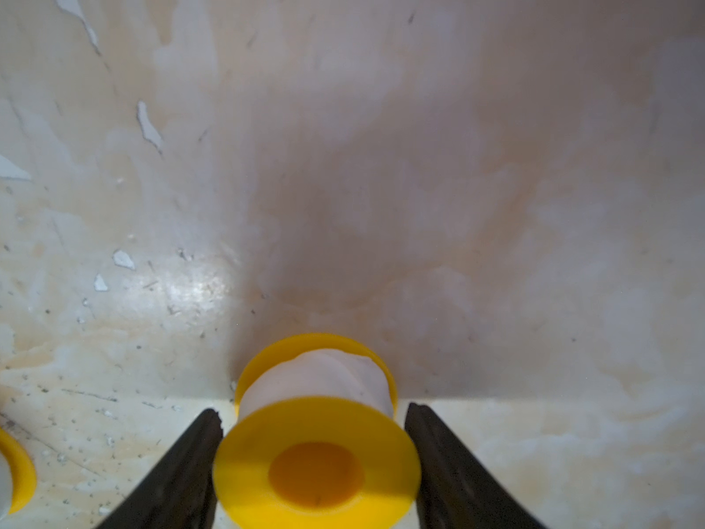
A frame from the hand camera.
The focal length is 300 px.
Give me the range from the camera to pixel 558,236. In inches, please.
It's roughly 3.8 in from the lens.
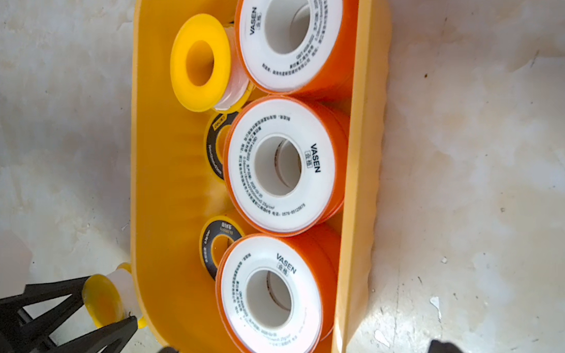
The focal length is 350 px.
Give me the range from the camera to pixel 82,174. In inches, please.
It's roughly 16.6 in from the lens.
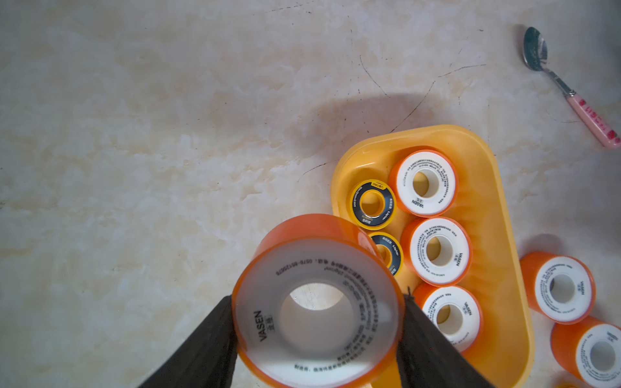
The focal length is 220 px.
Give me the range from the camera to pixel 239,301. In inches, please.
It's roughly 3.1 in from the lens.
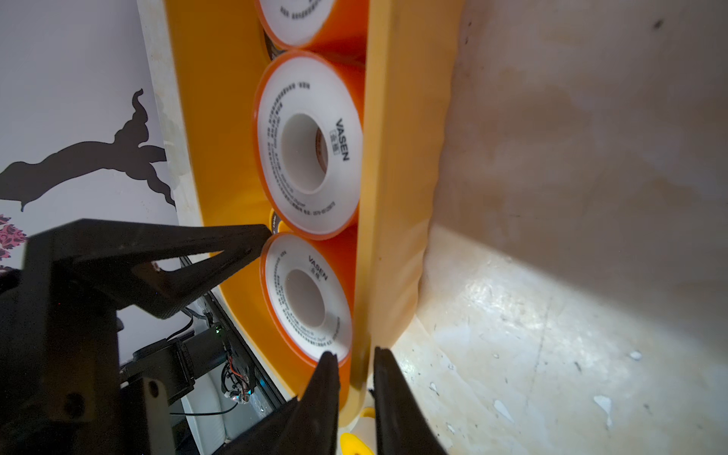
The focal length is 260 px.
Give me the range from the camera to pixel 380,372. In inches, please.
It's roughly 3.2 in from the lens.
